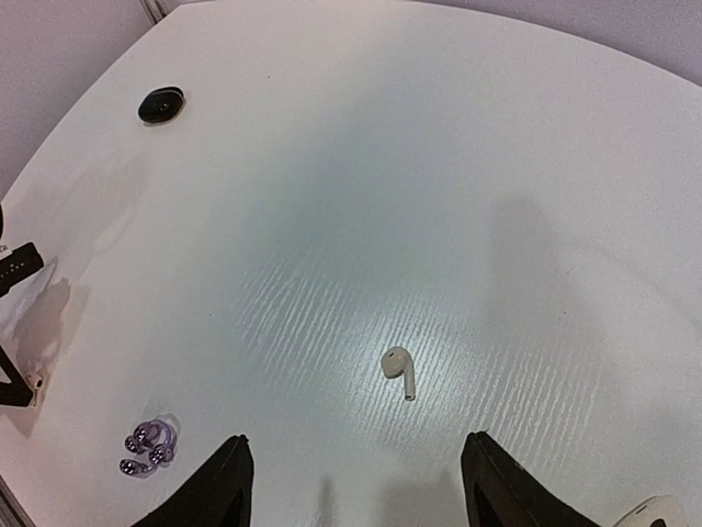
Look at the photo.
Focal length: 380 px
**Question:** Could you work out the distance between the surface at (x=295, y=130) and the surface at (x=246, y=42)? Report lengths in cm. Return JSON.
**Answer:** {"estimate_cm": 20.8}

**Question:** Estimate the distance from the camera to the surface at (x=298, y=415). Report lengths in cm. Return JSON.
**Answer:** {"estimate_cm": 21.0}

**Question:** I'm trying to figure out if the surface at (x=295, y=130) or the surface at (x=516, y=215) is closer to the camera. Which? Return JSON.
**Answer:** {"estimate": "surface at (x=516, y=215)"}

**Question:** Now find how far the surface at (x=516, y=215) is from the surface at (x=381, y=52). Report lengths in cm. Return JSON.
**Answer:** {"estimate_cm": 23.3}

